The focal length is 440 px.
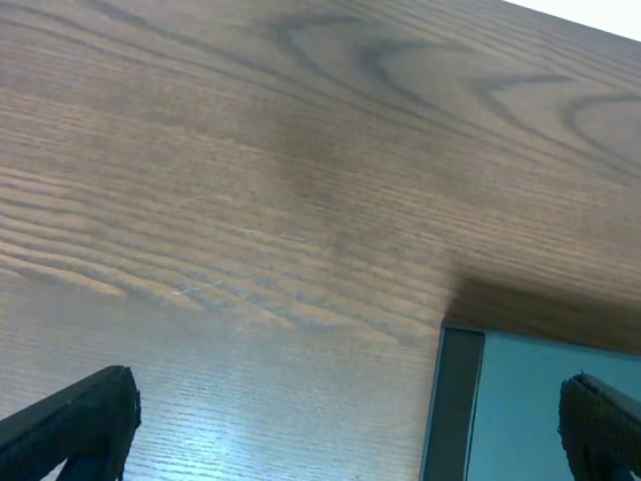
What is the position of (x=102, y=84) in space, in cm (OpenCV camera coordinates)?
(-18.1, -12.9, 37.2)

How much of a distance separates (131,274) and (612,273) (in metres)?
0.43

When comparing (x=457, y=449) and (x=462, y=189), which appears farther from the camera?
(x=462, y=189)

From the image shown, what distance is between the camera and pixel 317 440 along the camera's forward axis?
0.35 m

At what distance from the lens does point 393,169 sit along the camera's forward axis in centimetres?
38.5

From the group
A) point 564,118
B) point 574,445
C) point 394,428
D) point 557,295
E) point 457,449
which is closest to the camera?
point 574,445

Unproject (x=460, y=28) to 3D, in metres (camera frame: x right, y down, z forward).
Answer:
(0.137, -0.207, 0.414)

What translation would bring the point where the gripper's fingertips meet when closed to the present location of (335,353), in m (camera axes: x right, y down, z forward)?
(0.007, 0.059, 0.262)

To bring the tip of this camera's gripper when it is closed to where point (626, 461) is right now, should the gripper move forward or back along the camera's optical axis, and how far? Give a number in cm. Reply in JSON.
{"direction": "back", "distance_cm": 2.4}

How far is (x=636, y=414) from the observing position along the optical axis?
6.9cm

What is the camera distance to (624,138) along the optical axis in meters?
0.41

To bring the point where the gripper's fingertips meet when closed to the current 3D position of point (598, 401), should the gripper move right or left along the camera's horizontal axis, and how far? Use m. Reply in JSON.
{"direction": "right", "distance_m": 0.047}

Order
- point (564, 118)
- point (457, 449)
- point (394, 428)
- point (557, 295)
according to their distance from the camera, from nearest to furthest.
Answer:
point (457, 449) → point (394, 428) → point (557, 295) → point (564, 118)

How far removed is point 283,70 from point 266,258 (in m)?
0.17

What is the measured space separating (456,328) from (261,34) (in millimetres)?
307

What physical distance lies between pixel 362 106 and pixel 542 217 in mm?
197

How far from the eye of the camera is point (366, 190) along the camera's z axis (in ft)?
1.25

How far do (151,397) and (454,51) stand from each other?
15.90 inches

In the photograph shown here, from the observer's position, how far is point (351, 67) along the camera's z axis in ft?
1.30

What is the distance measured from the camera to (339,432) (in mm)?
348

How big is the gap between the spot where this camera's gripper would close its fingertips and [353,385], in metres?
0.27

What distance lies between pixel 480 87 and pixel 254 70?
0.21 metres

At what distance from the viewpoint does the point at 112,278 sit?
0.35 meters

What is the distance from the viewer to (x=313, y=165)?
37.9cm

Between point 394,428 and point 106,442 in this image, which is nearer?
point 106,442

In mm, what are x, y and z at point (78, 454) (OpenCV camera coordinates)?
(-45, 40, 84)

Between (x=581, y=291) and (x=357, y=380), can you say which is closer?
(x=357, y=380)
